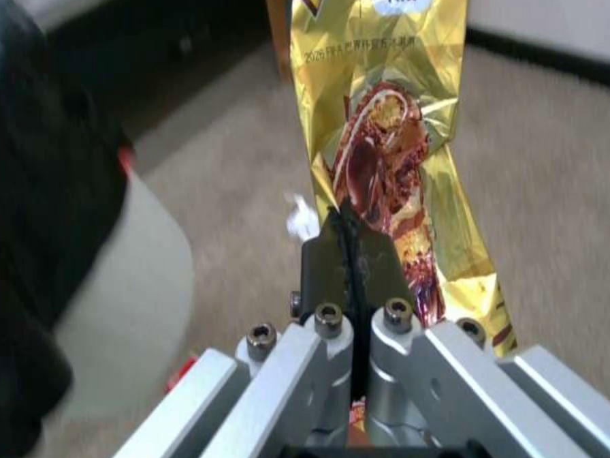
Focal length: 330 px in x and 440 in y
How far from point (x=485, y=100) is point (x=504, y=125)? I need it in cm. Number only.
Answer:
9.2
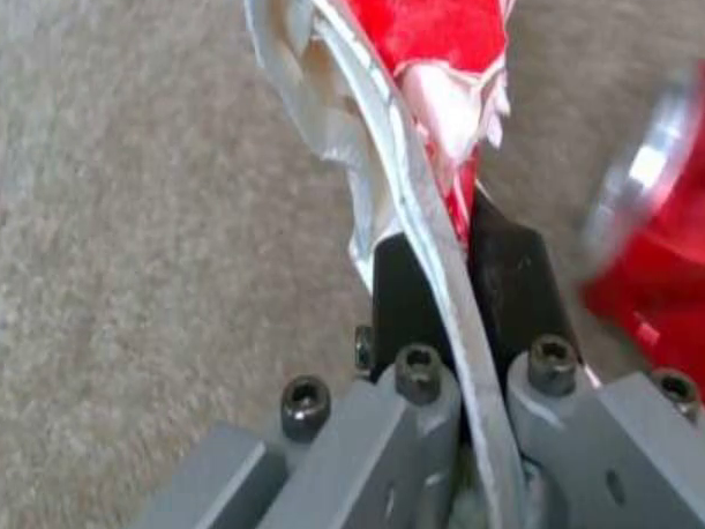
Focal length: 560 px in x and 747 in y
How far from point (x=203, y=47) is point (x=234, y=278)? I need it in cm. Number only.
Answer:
7.7
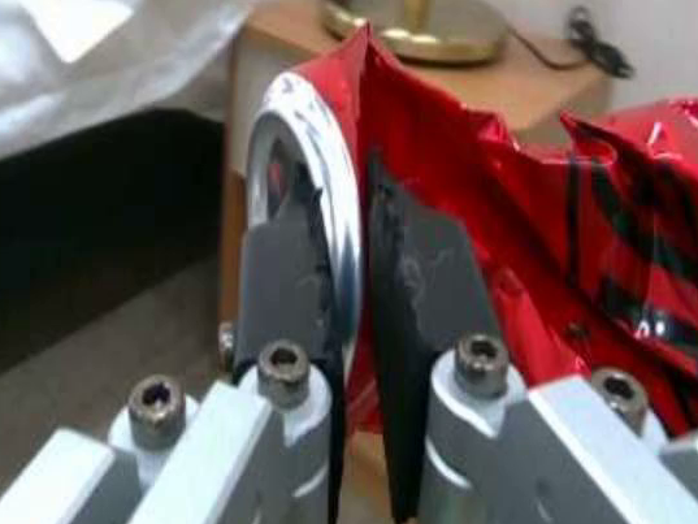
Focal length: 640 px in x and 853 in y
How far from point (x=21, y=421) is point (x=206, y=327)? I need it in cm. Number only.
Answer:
32.2
